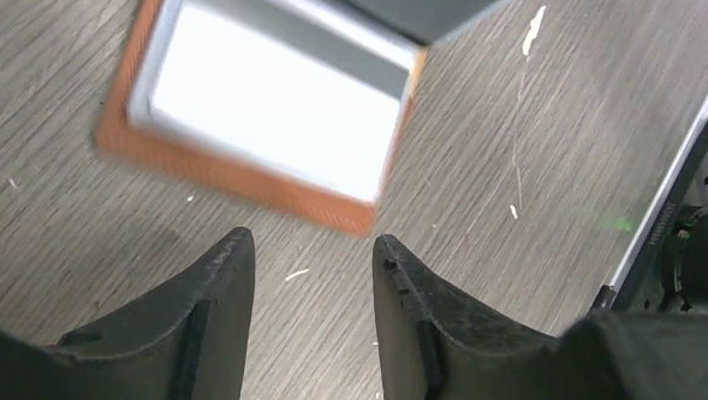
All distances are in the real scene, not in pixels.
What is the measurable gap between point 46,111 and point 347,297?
0.127 metres

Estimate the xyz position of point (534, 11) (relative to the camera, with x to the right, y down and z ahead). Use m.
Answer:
(0.088, -0.093, 0.257)

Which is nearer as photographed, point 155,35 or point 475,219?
point 155,35

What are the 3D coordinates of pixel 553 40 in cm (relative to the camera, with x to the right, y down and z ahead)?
(10.2, -8.2, 26.8)

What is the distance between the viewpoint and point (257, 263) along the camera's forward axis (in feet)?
0.608

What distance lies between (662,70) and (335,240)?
0.852 feet

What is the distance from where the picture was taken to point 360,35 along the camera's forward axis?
16.7 centimetres

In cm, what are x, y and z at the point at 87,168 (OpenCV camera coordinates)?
(-7.9, -0.9, 14.8)

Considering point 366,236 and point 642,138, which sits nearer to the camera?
point 366,236

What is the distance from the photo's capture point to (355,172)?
188 millimetres

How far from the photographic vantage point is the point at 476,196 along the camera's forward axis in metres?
0.248

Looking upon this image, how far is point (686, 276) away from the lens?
13.07 inches

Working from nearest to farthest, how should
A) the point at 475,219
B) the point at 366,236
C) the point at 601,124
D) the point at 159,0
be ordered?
1. the point at 159,0
2. the point at 366,236
3. the point at 475,219
4. the point at 601,124

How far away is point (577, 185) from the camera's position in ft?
0.967

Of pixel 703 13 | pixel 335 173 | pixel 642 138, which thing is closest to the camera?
pixel 335 173

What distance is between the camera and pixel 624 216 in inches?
12.87

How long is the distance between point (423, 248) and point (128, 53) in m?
0.143

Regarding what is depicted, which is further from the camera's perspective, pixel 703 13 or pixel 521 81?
pixel 703 13

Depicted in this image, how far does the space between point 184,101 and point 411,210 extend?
108mm

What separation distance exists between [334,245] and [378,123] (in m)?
0.053

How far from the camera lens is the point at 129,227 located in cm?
15.7

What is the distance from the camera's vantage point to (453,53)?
23.0 cm
